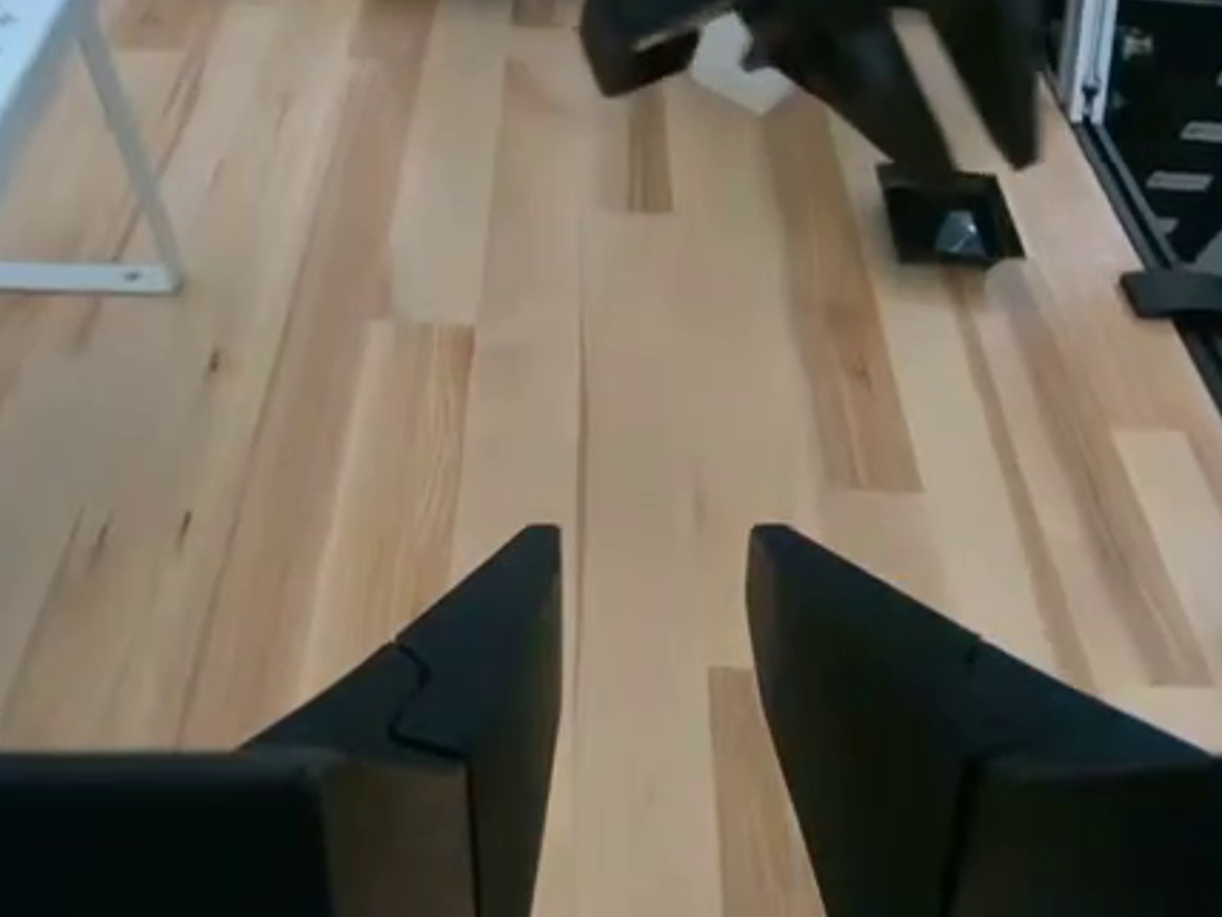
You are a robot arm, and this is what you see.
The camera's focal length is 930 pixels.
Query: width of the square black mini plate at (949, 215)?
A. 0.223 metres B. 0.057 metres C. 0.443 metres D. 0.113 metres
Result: B.
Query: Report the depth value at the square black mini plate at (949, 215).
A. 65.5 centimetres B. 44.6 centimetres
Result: B.
